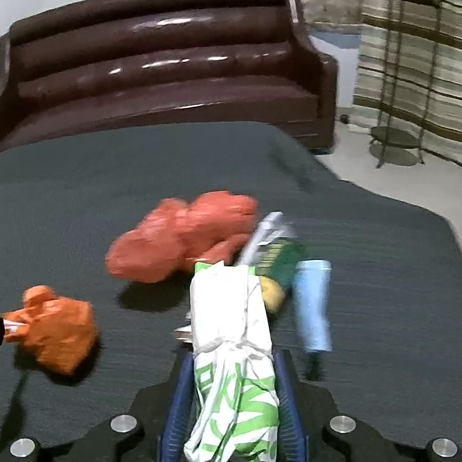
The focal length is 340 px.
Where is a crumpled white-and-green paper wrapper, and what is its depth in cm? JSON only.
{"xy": [235, 390], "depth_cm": 9.9}
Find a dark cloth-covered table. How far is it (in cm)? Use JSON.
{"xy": [15, 208], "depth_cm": 31.0}
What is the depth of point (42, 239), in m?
0.263
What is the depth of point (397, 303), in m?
0.195
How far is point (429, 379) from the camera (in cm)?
15.6
